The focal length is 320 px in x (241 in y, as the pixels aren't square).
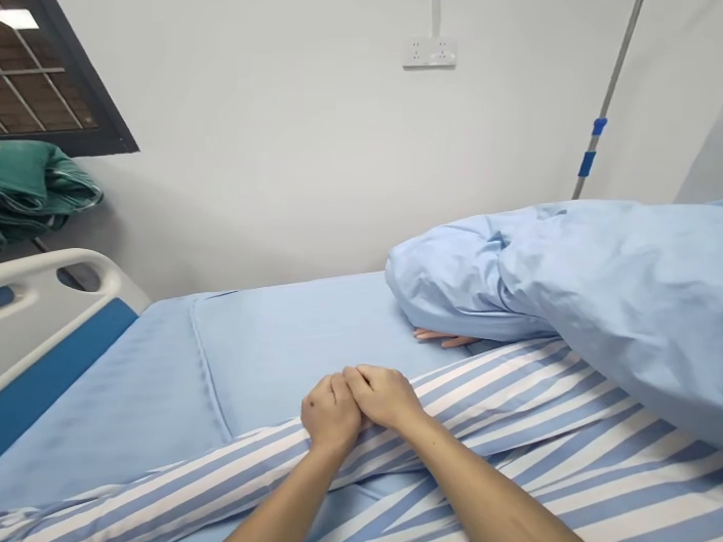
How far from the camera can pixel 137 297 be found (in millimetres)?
962

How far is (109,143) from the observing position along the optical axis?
3.752ft

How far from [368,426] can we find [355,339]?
0.304m

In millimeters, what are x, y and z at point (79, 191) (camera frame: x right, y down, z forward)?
(-886, -326, 1116)

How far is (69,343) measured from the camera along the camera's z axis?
0.674 m

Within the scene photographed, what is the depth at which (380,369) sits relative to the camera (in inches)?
14.44

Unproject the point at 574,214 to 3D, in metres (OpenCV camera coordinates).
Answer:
(0.293, -0.102, 0.423)

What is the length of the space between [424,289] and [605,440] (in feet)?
1.140

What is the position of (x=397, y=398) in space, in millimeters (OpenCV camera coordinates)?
(40, 181, 326)

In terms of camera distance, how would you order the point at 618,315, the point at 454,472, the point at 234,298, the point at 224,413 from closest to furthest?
the point at 454,472
the point at 618,315
the point at 224,413
the point at 234,298

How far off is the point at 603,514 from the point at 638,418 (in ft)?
0.450

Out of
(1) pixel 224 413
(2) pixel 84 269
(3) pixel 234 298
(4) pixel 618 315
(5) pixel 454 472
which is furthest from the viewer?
(2) pixel 84 269

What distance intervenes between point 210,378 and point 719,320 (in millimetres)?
701

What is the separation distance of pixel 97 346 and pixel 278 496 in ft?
2.273

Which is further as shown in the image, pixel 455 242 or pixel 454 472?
pixel 455 242

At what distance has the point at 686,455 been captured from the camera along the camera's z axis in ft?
0.862

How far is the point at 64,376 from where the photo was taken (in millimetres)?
630

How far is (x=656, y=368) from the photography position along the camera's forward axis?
0.790 ft

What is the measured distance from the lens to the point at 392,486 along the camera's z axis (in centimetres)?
35.5

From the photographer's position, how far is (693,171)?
997 millimetres

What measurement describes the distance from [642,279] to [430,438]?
0.277m

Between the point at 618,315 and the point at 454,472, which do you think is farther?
the point at 618,315
